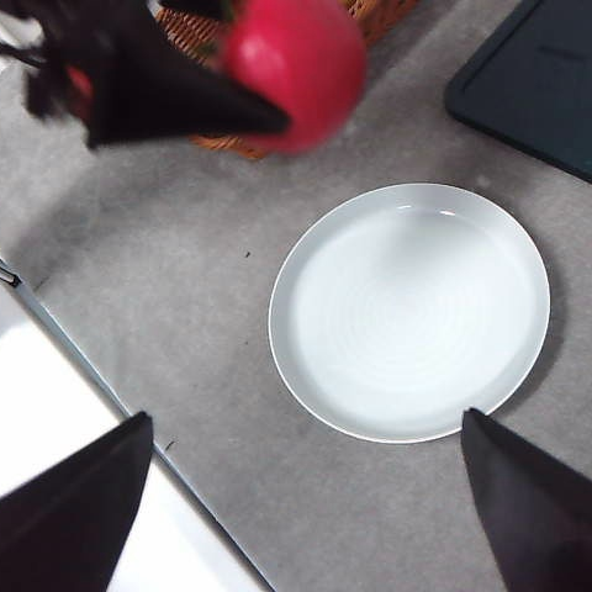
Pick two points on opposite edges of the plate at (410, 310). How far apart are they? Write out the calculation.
True span ~ 18.5 cm
Edge pixels: (284, 383), (533, 242)
Span in the image = sqrt((533 - 284)**2 + (383 - 242)**2) = 286 px
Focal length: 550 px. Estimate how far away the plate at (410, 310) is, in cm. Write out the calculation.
Depth = focal length * true span / span in the image = 550 * 18.5 / 286 = 35.6 cm
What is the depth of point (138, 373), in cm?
44.1
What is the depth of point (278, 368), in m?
0.378
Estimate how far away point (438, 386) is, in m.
0.351
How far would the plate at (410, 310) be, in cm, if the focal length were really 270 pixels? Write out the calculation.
Depth = focal length * true span / span in the image = 270 * 18.5 / 286 = 17.5 cm
